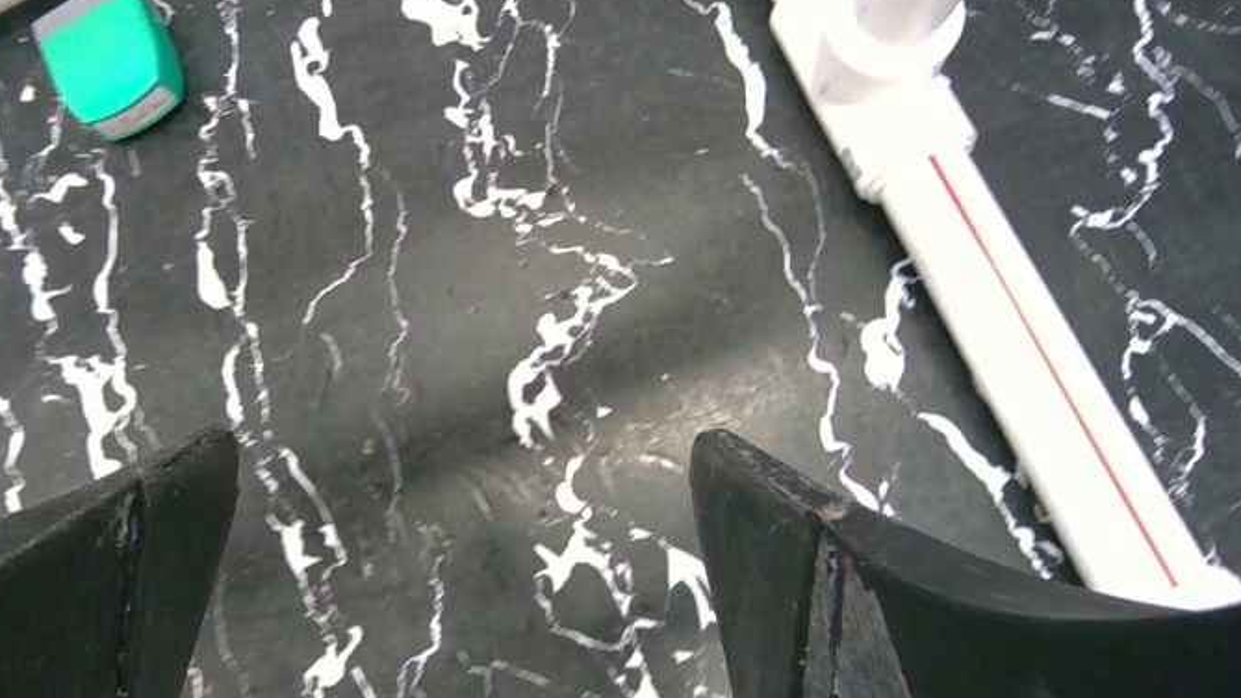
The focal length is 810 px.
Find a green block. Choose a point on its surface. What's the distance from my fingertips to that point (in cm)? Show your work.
Where the fingertips would meet: pixel (459, 447), depth: about 14.9 cm
Green block: pixel (110, 56), depth: about 29.0 cm
Forward = object depth - fingertip depth = 29.0 - 14.9 = 14.1 cm
Right of the fingertips: about -13.5 cm
Down from the fingertips: about -12.5 cm
Total distance = sqrt(forward^2 + right^2 + down^2) = sqrt(14.1^2 + (-13.5)^2 + (-12.5)^2) = 23.2 cm
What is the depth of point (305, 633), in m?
0.25
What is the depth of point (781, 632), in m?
0.10
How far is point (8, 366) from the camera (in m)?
0.30
